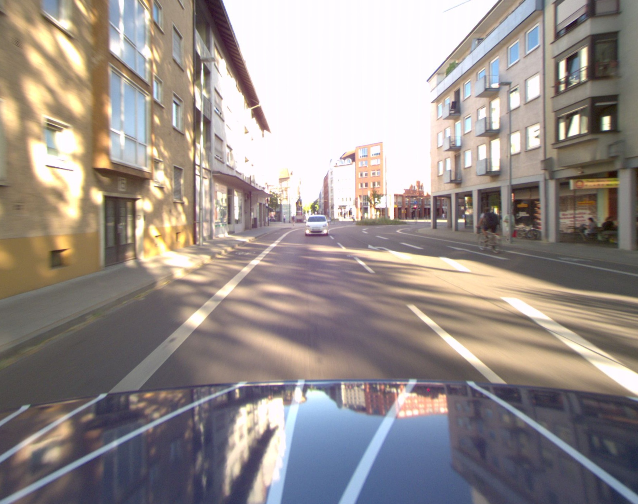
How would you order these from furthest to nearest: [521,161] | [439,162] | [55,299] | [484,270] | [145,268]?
[439,162], [521,161], [484,270], [145,268], [55,299]

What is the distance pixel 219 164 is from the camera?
1975 centimetres

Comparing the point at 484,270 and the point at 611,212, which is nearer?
the point at 484,270

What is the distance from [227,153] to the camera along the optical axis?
72.4 feet

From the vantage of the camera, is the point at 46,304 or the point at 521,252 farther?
the point at 521,252

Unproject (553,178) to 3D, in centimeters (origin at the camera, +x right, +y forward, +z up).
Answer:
(1215, 1765, 393)

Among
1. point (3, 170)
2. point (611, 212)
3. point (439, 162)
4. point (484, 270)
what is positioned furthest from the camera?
point (439, 162)

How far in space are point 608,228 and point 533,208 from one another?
25.0ft

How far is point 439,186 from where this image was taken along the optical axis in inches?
1282

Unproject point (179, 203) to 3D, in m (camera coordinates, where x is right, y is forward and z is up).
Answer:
(-5.84, 13.26, 2.02)

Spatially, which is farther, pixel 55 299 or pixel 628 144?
pixel 628 144

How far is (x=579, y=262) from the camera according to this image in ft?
40.9

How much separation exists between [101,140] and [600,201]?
23.4 m

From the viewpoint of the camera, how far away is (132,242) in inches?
394

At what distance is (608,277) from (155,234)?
13.6 metres

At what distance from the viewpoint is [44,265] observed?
643 centimetres

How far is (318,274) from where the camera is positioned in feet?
30.2

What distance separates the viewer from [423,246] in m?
17.4

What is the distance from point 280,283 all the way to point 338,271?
2185 millimetres

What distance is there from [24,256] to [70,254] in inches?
46.9

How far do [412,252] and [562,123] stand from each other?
1087cm

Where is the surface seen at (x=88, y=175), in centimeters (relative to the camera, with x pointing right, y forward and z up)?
(-562, 751, 185)

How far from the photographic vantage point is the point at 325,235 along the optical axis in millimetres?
25246
